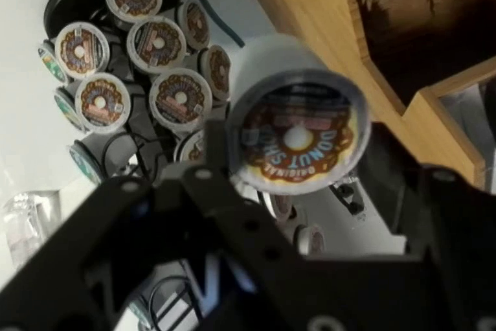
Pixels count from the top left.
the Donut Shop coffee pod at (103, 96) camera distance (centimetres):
39
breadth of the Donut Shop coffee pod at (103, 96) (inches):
2
